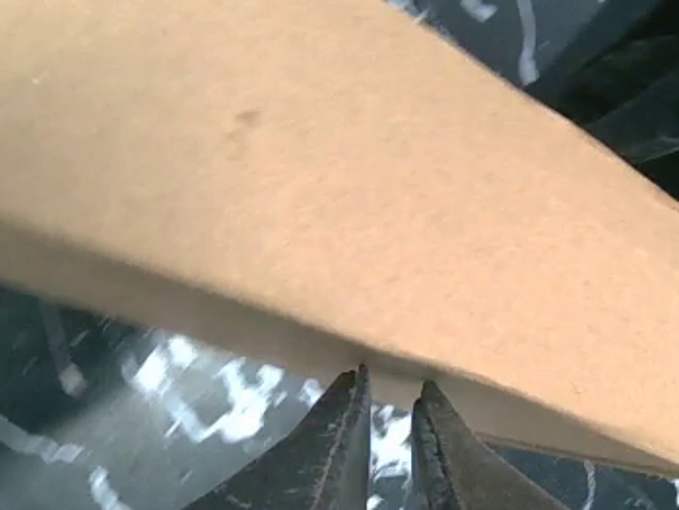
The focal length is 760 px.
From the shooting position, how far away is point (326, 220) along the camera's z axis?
122mm

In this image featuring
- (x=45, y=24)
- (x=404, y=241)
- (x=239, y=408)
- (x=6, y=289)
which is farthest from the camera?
(x=239, y=408)

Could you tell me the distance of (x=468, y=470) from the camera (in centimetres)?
9.3

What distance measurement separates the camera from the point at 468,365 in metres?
0.14

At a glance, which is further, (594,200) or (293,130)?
(594,200)

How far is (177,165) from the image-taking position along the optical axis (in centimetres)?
11.0

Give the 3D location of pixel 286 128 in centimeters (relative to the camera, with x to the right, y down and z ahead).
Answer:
(-0.8, -1.9, 11.6)

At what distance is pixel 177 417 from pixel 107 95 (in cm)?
12.3

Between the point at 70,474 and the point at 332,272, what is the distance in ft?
0.37

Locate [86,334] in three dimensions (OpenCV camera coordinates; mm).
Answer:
(-64, 20, 196)

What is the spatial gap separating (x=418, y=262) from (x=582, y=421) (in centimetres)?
5.1

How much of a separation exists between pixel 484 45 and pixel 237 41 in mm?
147

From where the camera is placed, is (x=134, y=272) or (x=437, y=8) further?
(x=437, y=8)

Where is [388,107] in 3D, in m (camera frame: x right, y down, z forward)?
(0.008, -0.024, 0.124)

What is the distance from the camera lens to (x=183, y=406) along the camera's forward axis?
20.9 cm

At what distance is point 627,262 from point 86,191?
0.10 meters

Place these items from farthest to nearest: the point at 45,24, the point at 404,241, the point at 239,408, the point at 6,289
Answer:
1. the point at 239,408
2. the point at 6,289
3. the point at 404,241
4. the point at 45,24

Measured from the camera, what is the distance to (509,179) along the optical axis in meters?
0.14

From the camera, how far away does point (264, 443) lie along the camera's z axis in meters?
0.22

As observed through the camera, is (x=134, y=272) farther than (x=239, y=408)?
No

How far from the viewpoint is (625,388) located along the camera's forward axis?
0.15 m

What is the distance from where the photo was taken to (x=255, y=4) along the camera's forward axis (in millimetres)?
113

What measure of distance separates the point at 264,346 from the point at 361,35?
6.1 cm
